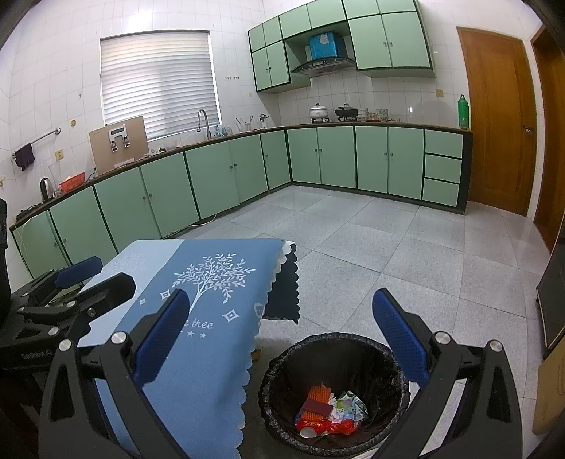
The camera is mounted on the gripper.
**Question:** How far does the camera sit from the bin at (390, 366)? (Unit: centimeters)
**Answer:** 41.3 cm.

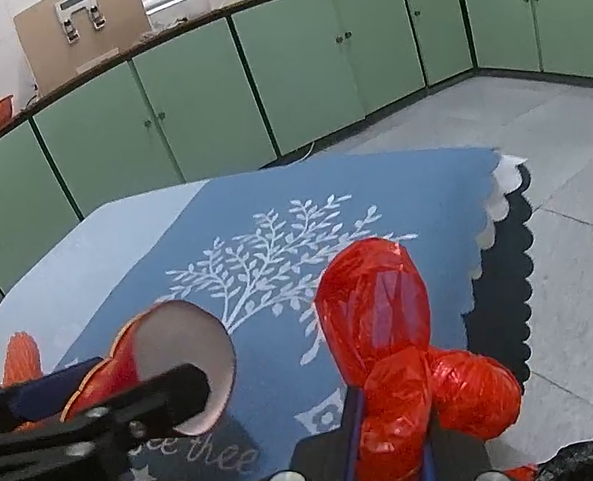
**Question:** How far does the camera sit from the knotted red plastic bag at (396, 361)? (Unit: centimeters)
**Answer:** 11.5 cm.

